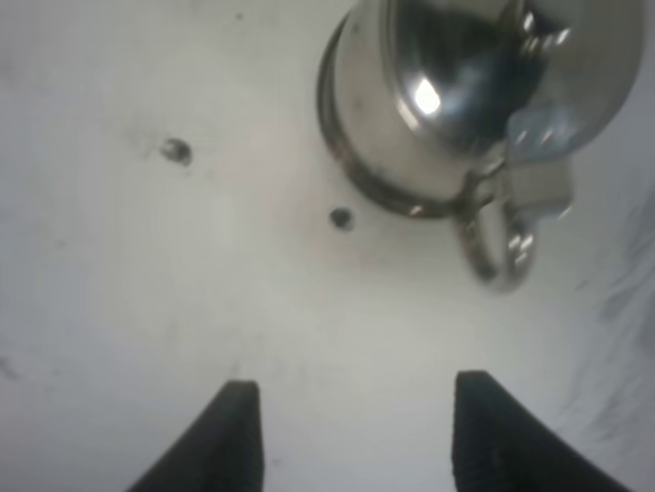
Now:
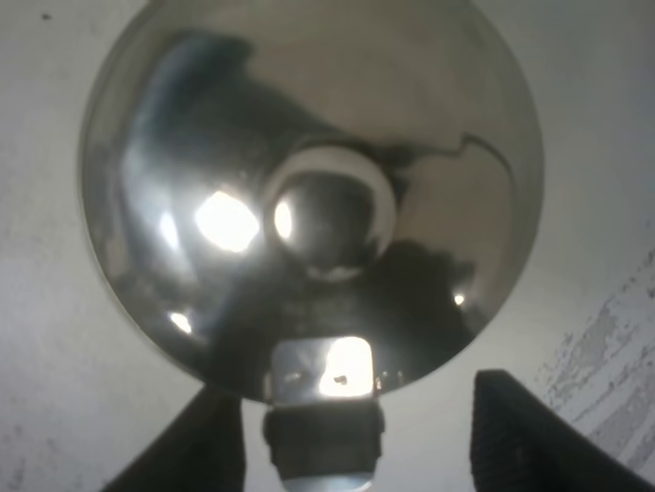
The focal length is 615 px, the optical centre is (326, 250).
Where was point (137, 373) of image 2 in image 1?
[320, 274]
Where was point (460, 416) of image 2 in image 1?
[563, 282]
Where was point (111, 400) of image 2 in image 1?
[302, 297]
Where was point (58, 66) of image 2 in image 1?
[247, 52]
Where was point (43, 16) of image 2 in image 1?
[234, 19]
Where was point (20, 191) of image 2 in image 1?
[227, 144]
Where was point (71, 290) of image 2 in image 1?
[267, 215]
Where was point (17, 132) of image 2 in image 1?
[222, 102]
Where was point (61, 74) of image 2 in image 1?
[250, 57]
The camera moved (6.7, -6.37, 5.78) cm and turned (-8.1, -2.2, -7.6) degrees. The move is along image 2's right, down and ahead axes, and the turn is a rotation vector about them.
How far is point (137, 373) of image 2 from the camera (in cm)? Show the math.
Same point in image 1: (320, 274)
Lens distortion: small
Without the rotation = (320, 274) rotated by (8.1, 2.2, 7.6) degrees = (346, 188)
Disparity in x = 346 - 137 = 209 px
Pixels from centre = 346 - 326 = 20 px
Depth = (focal length * move right - pixels from centre * move ahead) / disparity = (615 * 6.7 - 20 * 5.78) / 209 = (4120.5 - 115.6) / 209 = 4004.9 / 209 = 19.2 cm
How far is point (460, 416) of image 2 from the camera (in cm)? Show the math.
Same point in image 1: (563, 282)
Lens distortion: small
Without the rotation = (563, 282) rotated by (8.1, 2.2, 7.6) degrees = (590, 228)
Disparity in y = 228 - 416 = -188 px
Pixels from centre = 228 - 250 = -22 px
Depth = (focal length * move down - pixels from centre * move ahead) / disparity = (615 * (-6.37) - (-22) * 5.78) / (-188) = (-3917.55 - (-127.16)) / (-188) = -3790.39 / (-188) = 20.2 cm
